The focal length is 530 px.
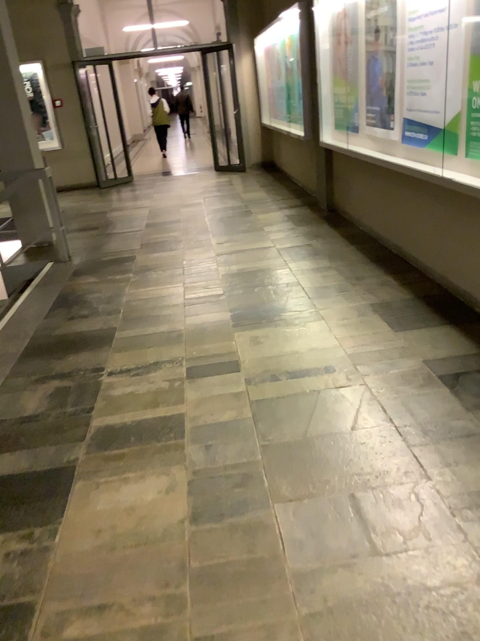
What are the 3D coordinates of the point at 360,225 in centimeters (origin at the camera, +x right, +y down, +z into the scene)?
(113, -82, 493)

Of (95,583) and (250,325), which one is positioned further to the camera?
(250,325)

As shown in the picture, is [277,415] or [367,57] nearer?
[277,415]

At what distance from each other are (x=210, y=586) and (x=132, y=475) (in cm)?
64

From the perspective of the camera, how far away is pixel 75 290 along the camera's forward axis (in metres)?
4.36

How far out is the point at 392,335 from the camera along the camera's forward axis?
3.02 meters

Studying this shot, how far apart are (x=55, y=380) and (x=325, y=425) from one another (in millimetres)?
1546

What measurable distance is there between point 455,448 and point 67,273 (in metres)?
3.80

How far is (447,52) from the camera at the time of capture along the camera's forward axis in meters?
2.96

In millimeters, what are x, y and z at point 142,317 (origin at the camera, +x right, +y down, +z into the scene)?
(-666, 31, 3650)

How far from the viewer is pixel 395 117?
3.90 m

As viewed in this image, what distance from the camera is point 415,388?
8.18 ft

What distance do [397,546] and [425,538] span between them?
96mm

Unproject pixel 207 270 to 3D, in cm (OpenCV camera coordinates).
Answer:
(-27, -36, 447)

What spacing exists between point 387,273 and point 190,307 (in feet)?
5.02

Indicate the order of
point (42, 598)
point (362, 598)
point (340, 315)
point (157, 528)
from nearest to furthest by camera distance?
point (362, 598), point (42, 598), point (157, 528), point (340, 315)

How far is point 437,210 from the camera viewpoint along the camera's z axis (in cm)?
352

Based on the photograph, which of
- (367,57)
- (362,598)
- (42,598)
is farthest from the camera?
(367,57)

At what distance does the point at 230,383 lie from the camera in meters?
2.72

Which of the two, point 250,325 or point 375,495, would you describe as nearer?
point 375,495

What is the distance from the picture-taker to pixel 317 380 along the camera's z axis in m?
2.65

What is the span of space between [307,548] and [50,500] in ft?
3.31

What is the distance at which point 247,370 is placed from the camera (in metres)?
2.82
